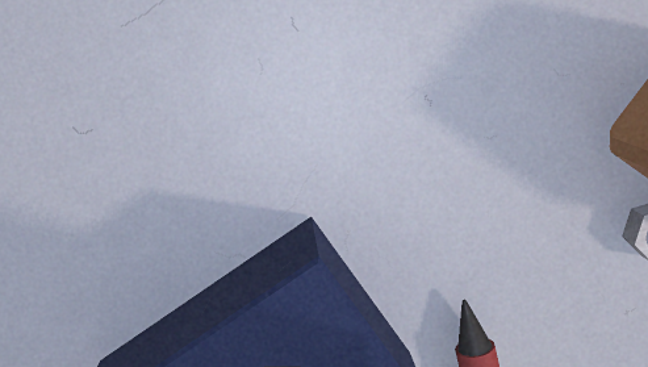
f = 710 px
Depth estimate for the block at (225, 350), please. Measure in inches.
4.4in.
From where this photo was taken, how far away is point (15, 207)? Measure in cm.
12.7cm.
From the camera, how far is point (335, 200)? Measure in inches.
5.1in.
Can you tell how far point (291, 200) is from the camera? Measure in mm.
130mm.
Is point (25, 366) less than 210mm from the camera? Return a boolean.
True
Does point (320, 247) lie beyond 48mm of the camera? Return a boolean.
True
